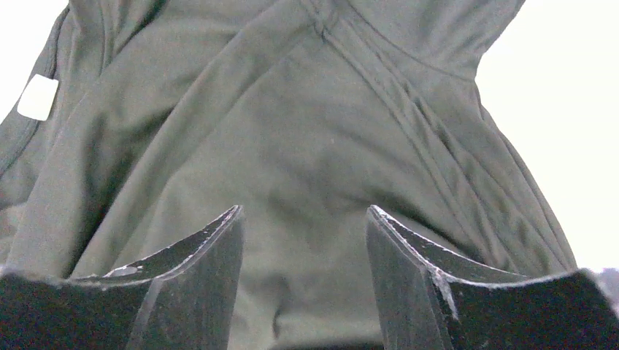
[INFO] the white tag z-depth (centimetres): 20.5
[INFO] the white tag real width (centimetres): 2.0
